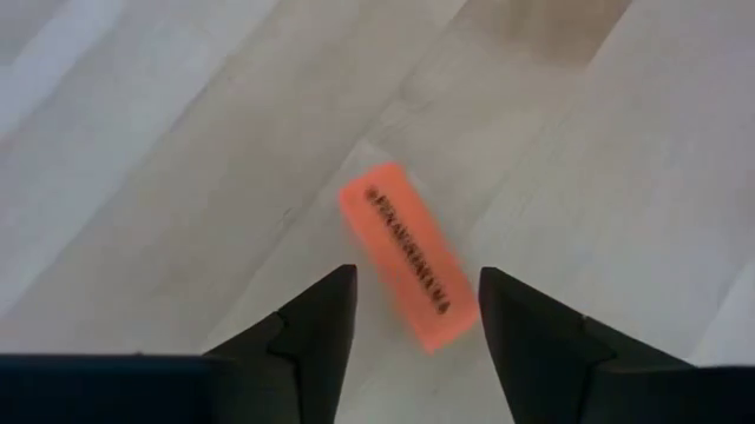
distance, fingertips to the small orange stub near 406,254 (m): 0.01
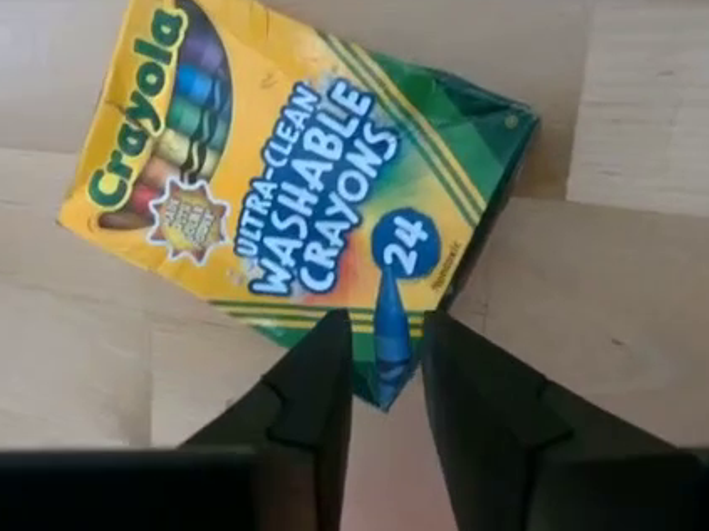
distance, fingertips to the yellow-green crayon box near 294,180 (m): 0.04
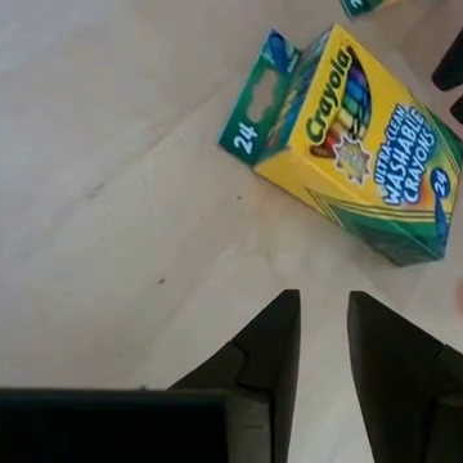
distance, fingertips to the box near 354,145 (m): 0.09
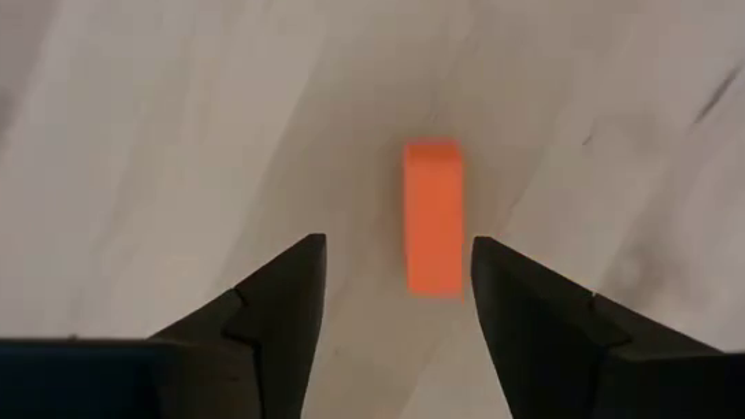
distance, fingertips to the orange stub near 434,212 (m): 0.06
